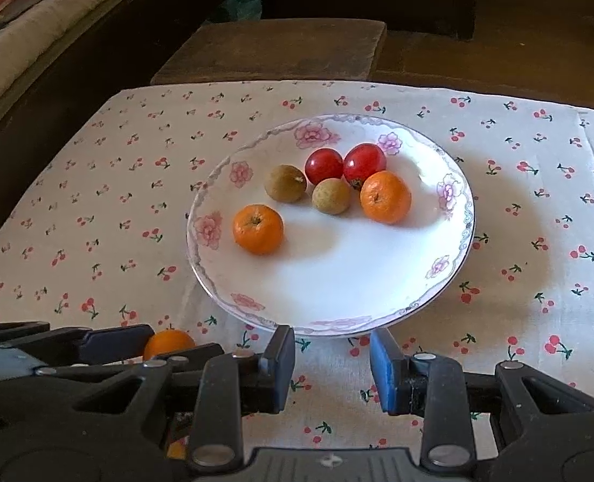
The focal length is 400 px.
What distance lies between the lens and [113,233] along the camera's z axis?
0.32 metres

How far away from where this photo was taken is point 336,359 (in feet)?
0.74

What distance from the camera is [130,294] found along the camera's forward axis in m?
0.28

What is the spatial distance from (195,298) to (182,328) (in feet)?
0.08

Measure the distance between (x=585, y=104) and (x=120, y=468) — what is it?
981 mm

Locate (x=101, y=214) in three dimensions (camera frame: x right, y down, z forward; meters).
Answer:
(-0.177, -0.024, 0.331)

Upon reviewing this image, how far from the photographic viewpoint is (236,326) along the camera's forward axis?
25.0cm

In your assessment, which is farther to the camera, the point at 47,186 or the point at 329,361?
the point at 47,186

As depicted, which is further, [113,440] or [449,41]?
[449,41]

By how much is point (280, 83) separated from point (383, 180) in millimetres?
212

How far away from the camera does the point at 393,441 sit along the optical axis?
0.19 meters

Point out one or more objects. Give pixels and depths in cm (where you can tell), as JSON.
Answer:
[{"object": "loose mandarin", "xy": [168, 343]}, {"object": "white flowered plate", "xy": [327, 300], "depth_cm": 24.2}, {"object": "brown stool", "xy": [273, 47], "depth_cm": 45.7}]

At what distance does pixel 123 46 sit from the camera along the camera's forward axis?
0.52 metres

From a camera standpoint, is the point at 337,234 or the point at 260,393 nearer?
the point at 260,393

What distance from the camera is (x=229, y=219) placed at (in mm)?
285

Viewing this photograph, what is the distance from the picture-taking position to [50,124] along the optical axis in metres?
0.42

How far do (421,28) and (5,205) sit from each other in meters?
0.95

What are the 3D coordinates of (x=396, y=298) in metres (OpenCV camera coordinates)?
(0.057, 0.033, 0.227)
